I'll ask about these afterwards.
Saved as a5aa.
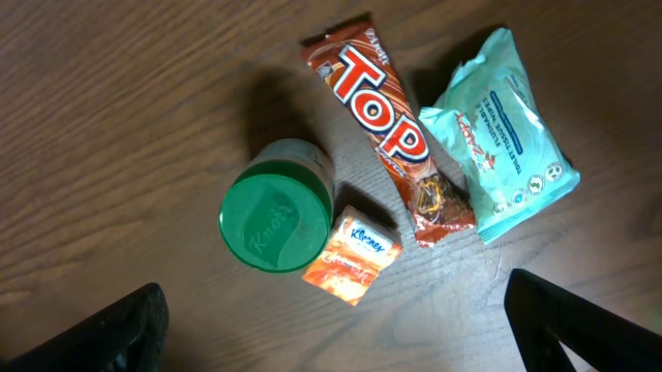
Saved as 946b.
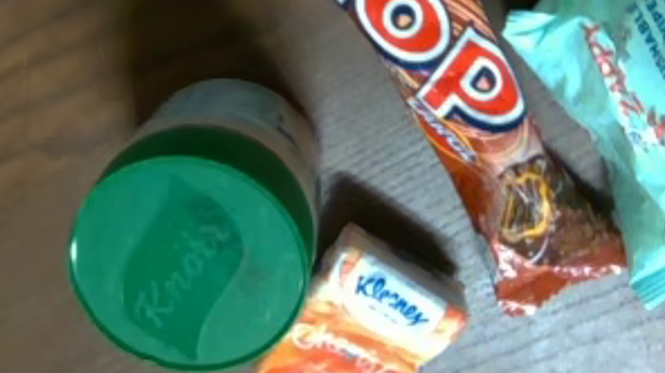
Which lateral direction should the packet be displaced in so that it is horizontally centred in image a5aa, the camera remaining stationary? left
